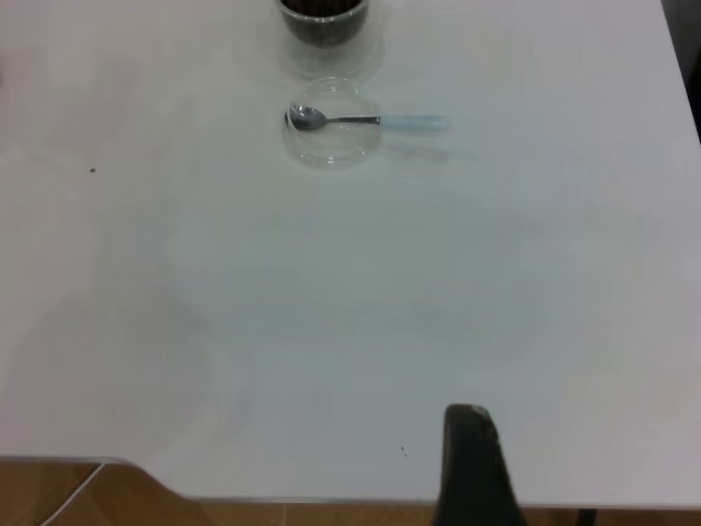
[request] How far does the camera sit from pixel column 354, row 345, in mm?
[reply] 488 mm
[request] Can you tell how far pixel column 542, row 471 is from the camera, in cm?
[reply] 44.3 cm
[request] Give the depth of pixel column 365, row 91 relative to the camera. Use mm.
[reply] 598 mm
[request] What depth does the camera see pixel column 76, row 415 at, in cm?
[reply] 47.5 cm
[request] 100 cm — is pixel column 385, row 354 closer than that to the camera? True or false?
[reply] True
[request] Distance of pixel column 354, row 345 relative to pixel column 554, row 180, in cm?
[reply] 21.6 cm
